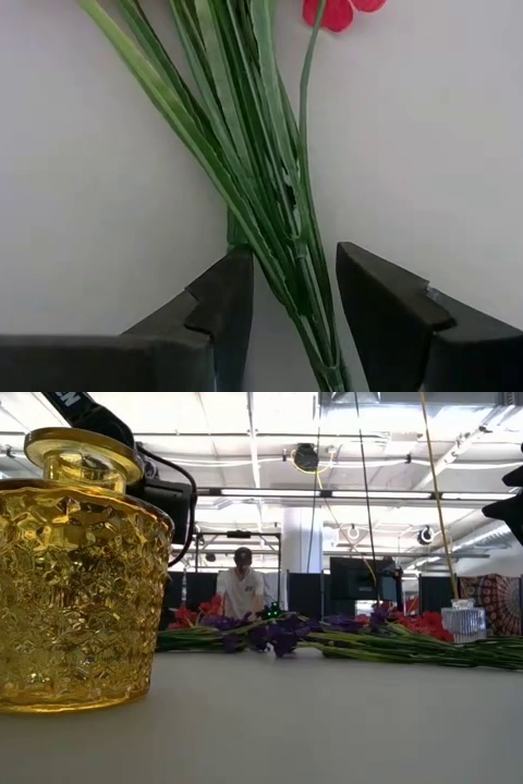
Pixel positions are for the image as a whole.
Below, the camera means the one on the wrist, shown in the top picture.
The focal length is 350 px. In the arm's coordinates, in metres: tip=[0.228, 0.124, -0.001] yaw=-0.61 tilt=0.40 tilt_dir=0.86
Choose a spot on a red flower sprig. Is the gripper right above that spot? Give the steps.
Red flower sprig: pixel (246, 141)
Going straight down, the gripper lands at: (291, 260)
Offset right in the image: about -0.014 m
Offset up in the image: about 0.037 m
Image right, in the arm's axes = (cos(yaw), sin(yaw)) = (cos(-0.61), sin(-0.61)) = (0.820, -0.573)
Image up, in the arm's axes = (-sin(yaw), cos(yaw)) = (0.573, 0.820)
Move = offset right * image right + offset up * image up = -0.014 * (0.820, -0.573) + 0.037 * (0.573, 0.820) = (0.010, 0.038) m
Goal = tip + move = (0.228, 0.124) + (0.010, 0.038) = (0.238, 0.162) m
Length of the move = sqrt(0.010^2 + 0.038^2) = 0.039 m
Lined up (within 0.02 m)? 0.039 >= 0.02, so no
